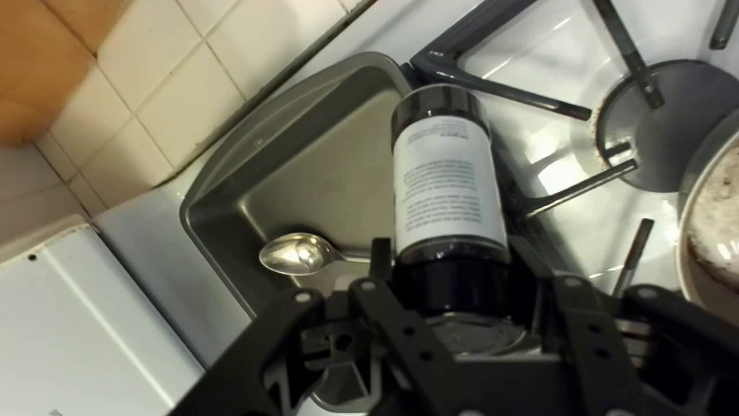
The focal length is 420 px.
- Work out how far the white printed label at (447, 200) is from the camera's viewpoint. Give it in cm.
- About 15 centimetres.
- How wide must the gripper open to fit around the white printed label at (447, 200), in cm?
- About 4 centimetres.
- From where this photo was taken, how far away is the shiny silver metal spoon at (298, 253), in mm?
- About 345 millimetres.
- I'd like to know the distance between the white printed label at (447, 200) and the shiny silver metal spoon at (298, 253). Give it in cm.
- About 22 centimetres.
